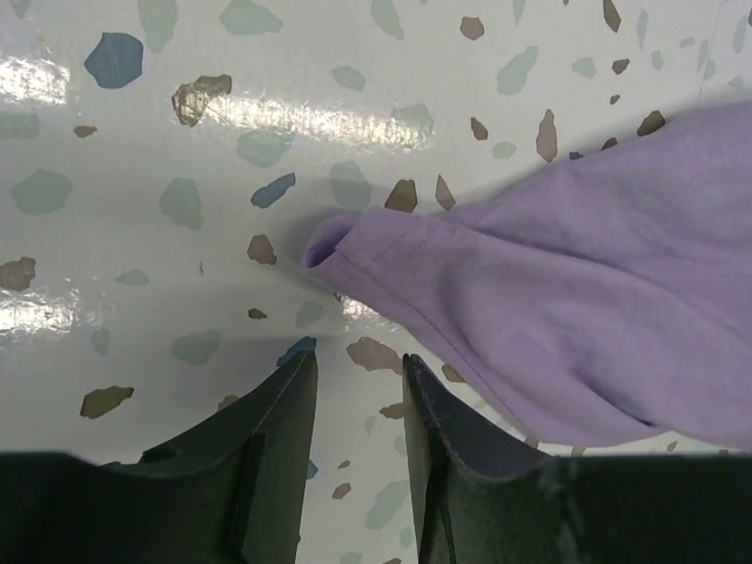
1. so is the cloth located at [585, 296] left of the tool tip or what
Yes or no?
no
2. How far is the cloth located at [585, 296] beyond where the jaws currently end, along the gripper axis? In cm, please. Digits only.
5.4
